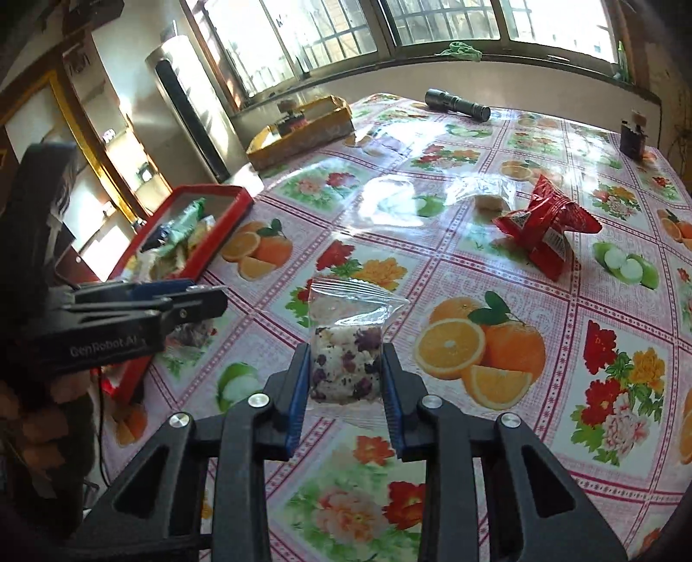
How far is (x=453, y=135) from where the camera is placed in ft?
1.205

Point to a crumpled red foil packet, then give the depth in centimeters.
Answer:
[545, 229], 15.6 centimeters

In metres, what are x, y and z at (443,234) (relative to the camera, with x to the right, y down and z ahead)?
(0.090, -0.046, 0.225)

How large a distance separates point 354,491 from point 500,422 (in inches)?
4.06

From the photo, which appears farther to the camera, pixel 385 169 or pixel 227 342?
pixel 385 169

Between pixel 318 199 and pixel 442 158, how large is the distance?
179mm

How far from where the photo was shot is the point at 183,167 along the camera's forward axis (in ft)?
5.567

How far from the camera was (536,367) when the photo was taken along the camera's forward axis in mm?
128

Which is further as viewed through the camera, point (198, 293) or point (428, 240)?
point (428, 240)

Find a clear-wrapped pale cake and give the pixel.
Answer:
(489, 197)

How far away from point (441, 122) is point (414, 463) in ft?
1.639

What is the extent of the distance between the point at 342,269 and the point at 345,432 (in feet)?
0.463

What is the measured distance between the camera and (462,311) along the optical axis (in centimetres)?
17.3

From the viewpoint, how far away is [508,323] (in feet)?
0.507

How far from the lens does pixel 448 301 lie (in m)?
0.183

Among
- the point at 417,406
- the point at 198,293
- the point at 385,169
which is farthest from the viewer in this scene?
the point at 385,169

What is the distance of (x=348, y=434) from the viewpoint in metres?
0.144

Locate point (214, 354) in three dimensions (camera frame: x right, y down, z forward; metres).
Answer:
(-0.118, 0.064, 0.219)

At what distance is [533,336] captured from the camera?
14.1 centimetres
